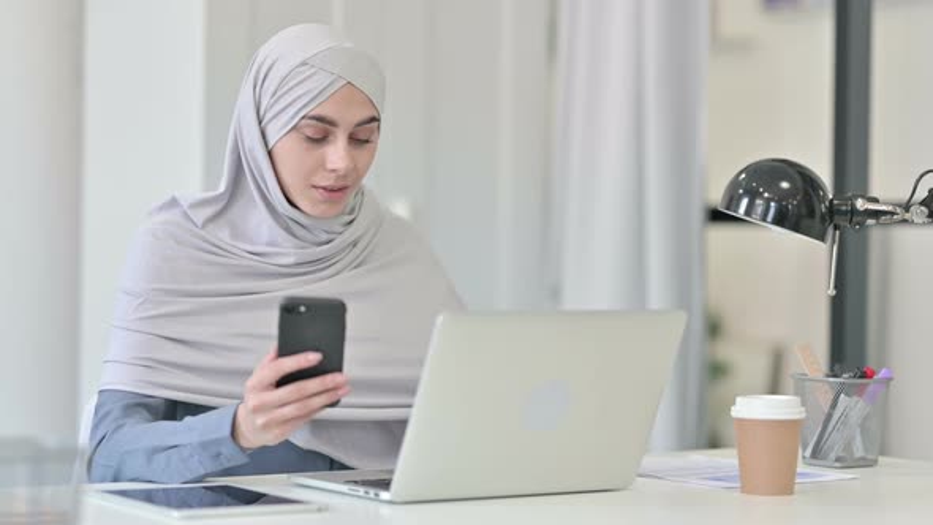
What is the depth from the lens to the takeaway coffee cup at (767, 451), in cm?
311.5
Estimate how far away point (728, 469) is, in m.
3.389
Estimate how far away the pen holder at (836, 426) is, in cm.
349.5
